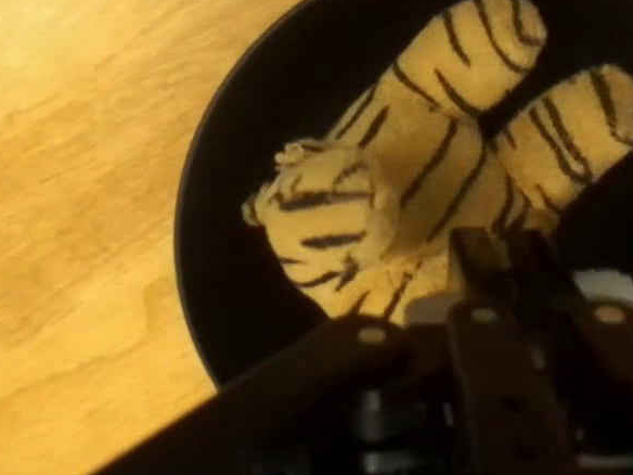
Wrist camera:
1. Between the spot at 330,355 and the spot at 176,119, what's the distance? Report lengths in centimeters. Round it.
About 20 cm.
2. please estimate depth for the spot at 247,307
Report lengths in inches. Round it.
About 10 in.
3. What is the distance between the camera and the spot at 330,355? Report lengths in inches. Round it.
About 5 in.
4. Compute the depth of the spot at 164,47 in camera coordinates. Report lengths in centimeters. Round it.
About 29 cm.
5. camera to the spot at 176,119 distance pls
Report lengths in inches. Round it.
About 12 in.
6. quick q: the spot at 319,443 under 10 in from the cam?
Yes.
